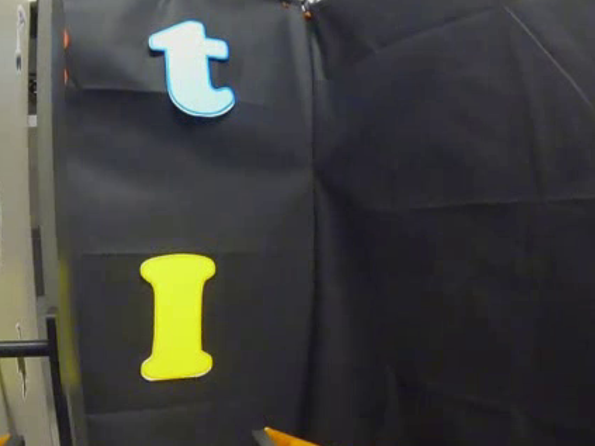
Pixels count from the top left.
When the point at (502, 120) and the point at (350, 298) are compared by distance to the camera, the closer is the point at (502, 120).
From the lens, the point at (239, 405) is about 845 mm away.
The point at (146, 427) and the point at (104, 193) sit about 516 mm from each other.
Between the point at (253, 310) and the point at (104, 193), the more distant from the lens is the point at (253, 310).
